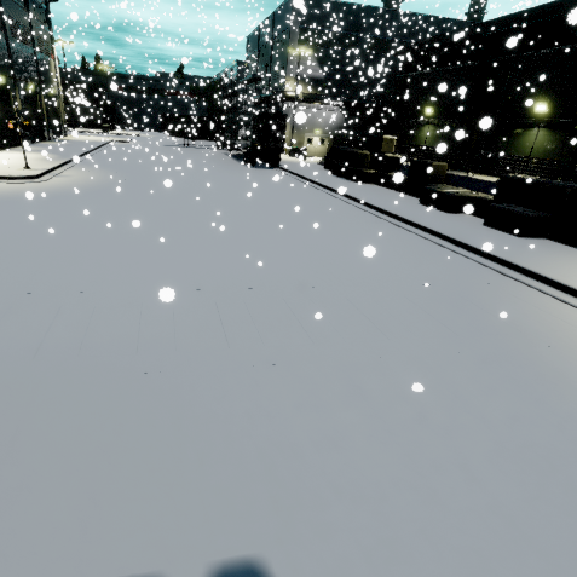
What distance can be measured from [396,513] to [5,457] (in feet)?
12.8

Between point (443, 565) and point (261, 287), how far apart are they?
6186 millimetres

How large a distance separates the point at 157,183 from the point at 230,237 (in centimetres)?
1119

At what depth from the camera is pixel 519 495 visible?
3936mm

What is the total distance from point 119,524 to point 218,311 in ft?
14.5

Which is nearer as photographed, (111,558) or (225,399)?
(111,558)

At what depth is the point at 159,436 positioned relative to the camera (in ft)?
13.4

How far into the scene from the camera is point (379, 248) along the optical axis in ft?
41.1

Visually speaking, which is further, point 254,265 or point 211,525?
point 254,265

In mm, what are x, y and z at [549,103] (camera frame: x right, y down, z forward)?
(10771, -7571, 17888)

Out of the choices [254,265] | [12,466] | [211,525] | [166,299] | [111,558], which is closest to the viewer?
[166,299]

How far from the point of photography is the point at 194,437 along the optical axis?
4135 mm

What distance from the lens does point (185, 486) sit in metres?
3.51

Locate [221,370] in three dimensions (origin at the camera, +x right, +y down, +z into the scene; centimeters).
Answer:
(-97, 119, 539)

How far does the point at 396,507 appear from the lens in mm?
3614

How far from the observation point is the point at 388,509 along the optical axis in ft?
11.7

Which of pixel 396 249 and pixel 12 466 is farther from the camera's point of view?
pixel 396 249

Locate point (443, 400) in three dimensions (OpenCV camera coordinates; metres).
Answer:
(2.09, 1.55, 5.33)

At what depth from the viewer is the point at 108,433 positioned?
4.03 m

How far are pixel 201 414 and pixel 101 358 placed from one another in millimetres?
1935

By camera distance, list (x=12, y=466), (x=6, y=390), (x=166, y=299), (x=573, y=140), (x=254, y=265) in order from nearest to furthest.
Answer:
(x=166, y=299) < (x=12, y=466) < (x=6, y=390) < (x=254, y=265) < (x=573, y=140)

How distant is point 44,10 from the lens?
42569 mm

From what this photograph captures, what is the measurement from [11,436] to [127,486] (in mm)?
1529
